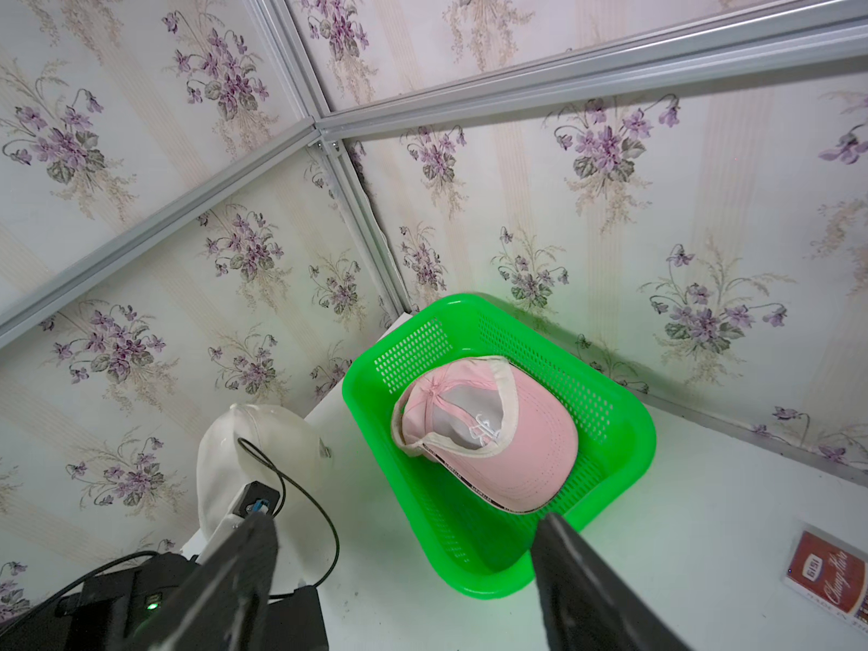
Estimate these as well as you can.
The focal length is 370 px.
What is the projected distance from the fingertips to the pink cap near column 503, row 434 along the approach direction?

About 0.324 m.

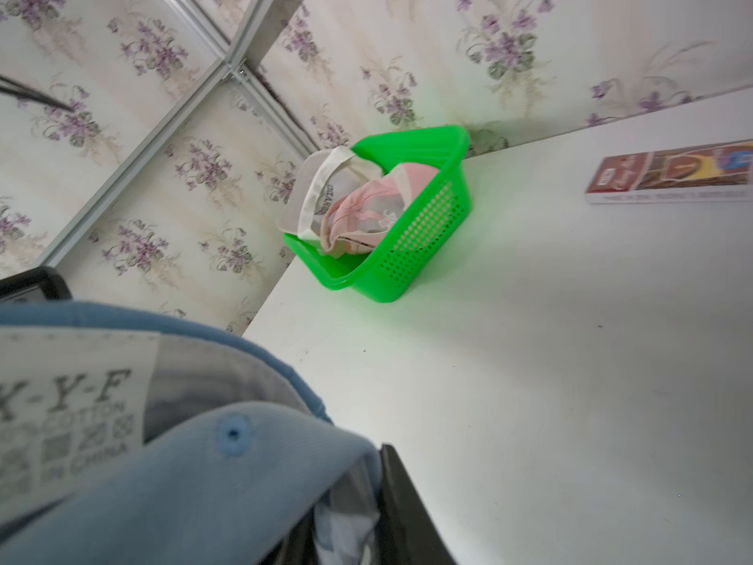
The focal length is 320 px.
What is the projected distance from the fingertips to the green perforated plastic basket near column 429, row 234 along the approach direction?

About 0.345 m.

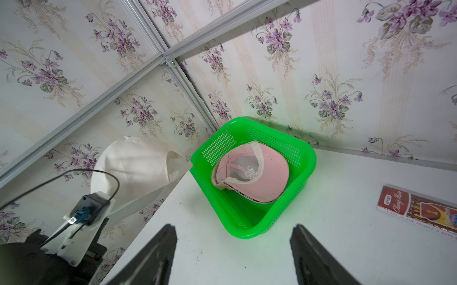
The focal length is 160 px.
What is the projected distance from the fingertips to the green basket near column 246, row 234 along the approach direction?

About 0.144 m.

